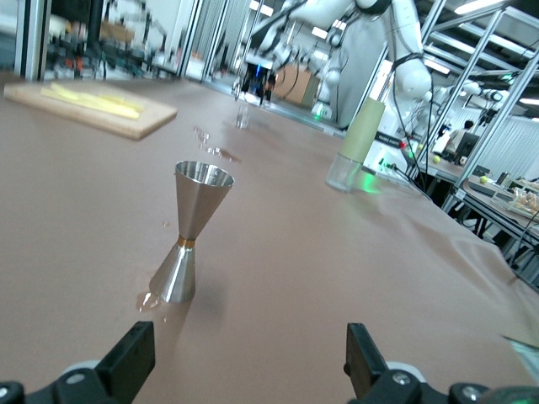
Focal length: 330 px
1. What planar nudge makes the fingers point straight at the jigger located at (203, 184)?
A. 40 mm left and 71 mm up B. 40 mm left and 71 mm down C. 40 mm right and 71 mm down D. 40 mm right and 71 mm up
A
2. Find the distance between the jigger and the camera.
A. 490 mm B. 236 mm
B
